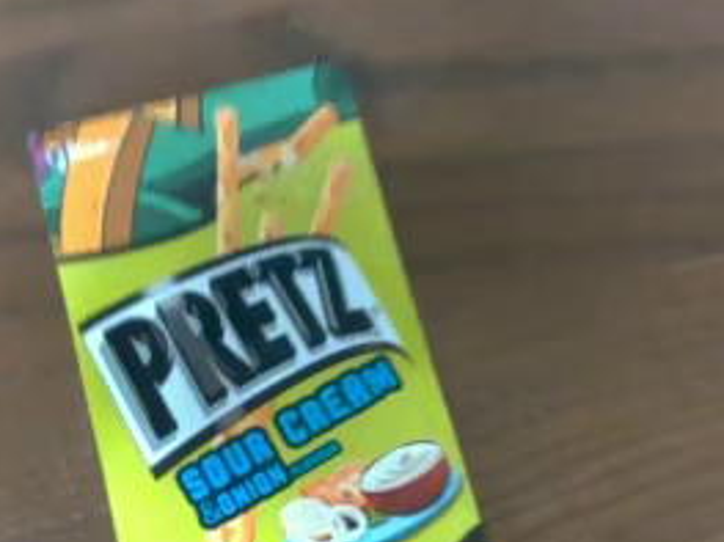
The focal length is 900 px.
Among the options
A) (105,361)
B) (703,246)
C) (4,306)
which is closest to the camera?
(105,361)

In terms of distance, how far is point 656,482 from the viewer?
22.7 cm

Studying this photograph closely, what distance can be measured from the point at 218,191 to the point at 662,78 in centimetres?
13.5

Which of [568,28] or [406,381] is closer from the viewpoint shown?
[406,381]

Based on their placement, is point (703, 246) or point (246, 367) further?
point (703, 246)

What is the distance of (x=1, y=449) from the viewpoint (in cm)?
21.3

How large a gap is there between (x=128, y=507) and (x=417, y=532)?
6.2 cm

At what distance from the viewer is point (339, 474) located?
0.618 ft

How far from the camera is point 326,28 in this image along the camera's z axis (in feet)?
0.856

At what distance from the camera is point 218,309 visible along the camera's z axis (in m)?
0.199

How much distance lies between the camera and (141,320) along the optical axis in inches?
7.75

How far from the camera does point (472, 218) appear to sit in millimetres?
245

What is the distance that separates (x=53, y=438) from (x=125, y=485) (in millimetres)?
40

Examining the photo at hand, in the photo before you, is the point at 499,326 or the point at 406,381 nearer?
the point at 406,381

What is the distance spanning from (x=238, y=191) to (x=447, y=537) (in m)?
0.091

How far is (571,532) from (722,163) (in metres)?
0.111

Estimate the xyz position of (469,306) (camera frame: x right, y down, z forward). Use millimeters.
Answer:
(27, 10, 237)

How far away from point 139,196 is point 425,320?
3.13 inches

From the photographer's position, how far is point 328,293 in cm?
20.3

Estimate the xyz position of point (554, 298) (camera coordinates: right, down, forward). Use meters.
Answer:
(0.050, 0.008, 0.240)

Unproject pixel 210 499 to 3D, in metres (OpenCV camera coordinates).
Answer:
(-0.032, 0.049, 0.185)

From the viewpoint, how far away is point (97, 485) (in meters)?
0.213

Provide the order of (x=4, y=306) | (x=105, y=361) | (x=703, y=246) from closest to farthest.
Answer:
(x=105, y=361), (x=4, y=306), (x=703, y=246)
